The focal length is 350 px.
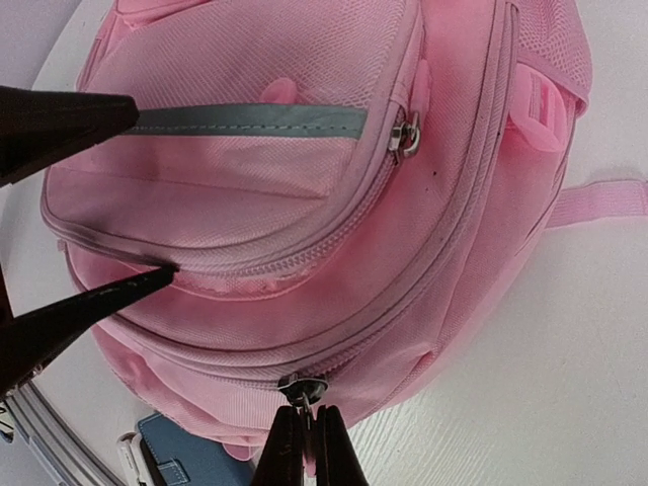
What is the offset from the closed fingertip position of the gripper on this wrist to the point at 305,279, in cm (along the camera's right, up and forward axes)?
(-0.5, 4.1, 0.1)

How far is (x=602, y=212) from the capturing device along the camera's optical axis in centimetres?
17.9

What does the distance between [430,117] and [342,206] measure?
44mm

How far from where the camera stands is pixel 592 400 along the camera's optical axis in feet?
0.536

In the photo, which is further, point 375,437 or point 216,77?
point 375,437

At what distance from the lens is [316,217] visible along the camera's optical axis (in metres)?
0.084

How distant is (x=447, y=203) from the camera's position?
0.297ft

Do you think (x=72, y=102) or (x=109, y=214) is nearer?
(x=72, y=102)

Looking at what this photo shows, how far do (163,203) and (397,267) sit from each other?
0.072 meters

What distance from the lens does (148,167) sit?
0.107 meters

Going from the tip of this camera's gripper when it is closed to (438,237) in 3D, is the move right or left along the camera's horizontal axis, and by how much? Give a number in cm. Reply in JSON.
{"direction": "right", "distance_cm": 3.0}

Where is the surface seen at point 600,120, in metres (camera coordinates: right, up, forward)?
(0.206, 0.089, 0.184)

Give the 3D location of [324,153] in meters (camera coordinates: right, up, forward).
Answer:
(0.002, 0.023, 0.087)

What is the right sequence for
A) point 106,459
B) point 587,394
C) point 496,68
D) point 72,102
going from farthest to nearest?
point 106,459
point 587,394
point 496,68
point 72,102

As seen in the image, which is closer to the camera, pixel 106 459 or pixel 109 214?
pixel 109 214

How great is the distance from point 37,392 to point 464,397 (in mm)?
476

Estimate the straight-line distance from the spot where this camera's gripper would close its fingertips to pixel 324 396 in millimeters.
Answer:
7

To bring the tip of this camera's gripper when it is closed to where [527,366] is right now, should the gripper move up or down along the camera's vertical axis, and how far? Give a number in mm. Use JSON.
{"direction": "down", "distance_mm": 26}

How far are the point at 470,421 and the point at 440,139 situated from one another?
0.182 meters

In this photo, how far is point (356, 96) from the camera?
0.090 m

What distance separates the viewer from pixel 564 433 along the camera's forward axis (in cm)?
16.6

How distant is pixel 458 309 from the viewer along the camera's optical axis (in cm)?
11.6

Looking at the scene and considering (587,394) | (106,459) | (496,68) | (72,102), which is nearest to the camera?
(72,102)

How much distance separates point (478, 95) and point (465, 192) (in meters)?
0.034

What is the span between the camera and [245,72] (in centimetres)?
10.8

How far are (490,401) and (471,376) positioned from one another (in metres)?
0.022

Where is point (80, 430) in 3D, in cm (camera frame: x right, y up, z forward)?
(-26.4, -20.9, 28.9)
